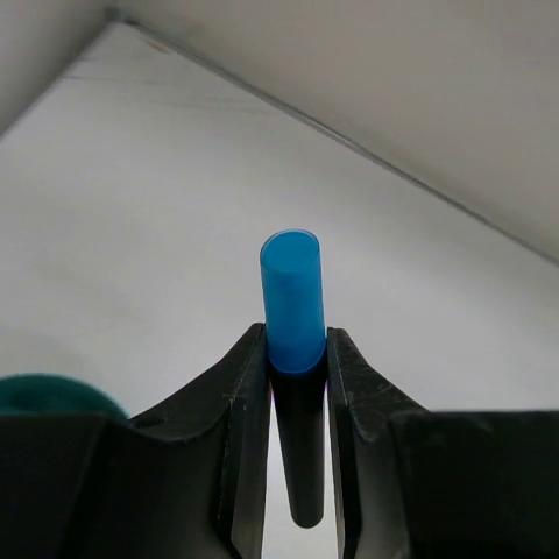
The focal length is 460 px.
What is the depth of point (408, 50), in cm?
55.5
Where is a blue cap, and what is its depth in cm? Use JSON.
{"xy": [289, 255], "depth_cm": 10.8}
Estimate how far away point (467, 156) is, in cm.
65.7
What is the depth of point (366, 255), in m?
0.58
